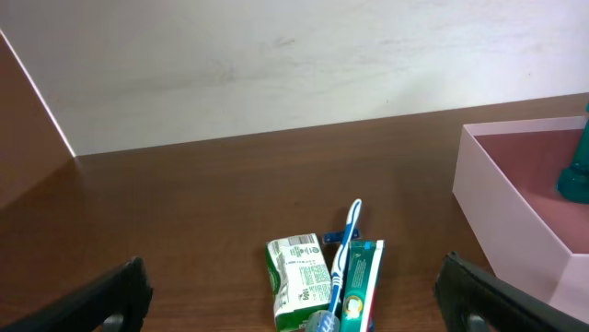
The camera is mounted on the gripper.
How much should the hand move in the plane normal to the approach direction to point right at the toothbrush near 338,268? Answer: Right: 3.9 cm, down: 13.1 cm
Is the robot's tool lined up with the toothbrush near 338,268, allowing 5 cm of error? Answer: No
